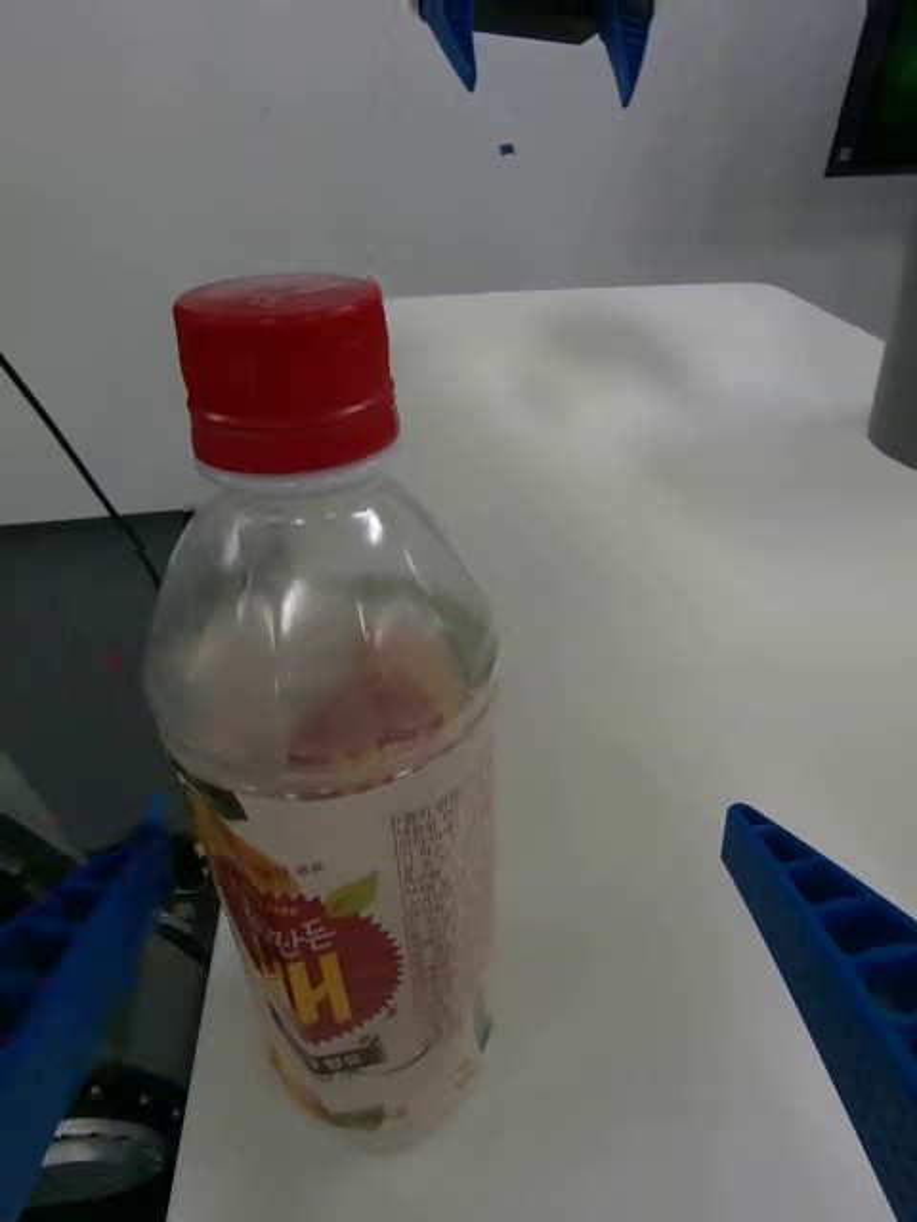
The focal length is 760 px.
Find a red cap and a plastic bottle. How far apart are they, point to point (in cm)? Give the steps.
Red cap: at (258, 375), depth ≈ 9.9 cm
Plastic bottle: at (323, 690), depth ≈ 11.4 cm
Difference in the image plane ≈ 4.4 cm
Depth difference = 11.4 − 9.9 = 1.5 cm
Distance = √(difference in the image plane² + depth difference²) = √(4.4² + 1.5²) = 4.6 cm
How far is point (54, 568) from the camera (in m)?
1.900
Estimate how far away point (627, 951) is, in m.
0.243
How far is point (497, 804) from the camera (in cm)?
29.2
